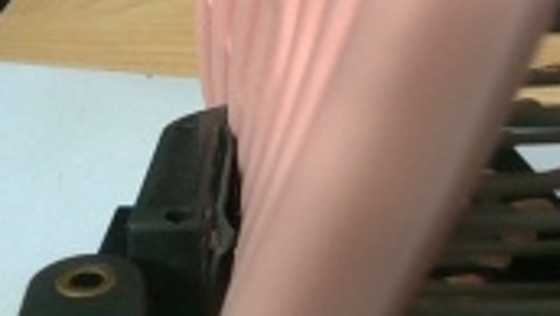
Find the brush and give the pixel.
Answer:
(379, 70)

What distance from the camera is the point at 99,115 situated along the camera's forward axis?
0.359 metres

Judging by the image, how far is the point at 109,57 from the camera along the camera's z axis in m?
0.421

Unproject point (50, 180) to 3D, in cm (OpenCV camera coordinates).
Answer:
(-11.2, 1.1, 34.3)

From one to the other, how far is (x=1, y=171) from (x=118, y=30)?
0.120 meters

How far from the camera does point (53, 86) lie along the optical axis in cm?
39.0

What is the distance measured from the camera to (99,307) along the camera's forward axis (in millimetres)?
69

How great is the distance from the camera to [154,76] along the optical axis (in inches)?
14.25

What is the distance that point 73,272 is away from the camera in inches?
2.93

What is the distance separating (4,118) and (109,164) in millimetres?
95

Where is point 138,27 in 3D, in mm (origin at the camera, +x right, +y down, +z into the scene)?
(-87, -80, 429)

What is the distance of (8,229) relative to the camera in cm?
33.3

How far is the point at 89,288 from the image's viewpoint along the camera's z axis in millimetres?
73
